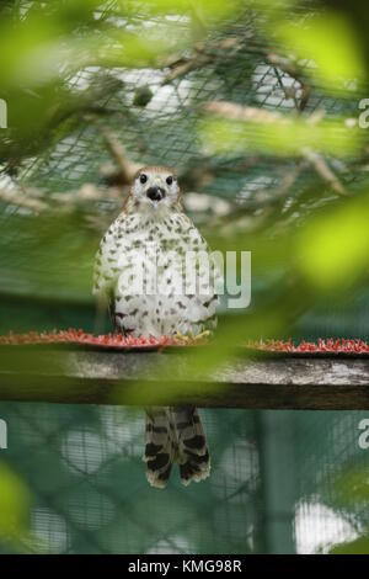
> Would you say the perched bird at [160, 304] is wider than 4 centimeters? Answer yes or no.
yes
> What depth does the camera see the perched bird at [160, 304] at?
Approximately 1.167 meters.
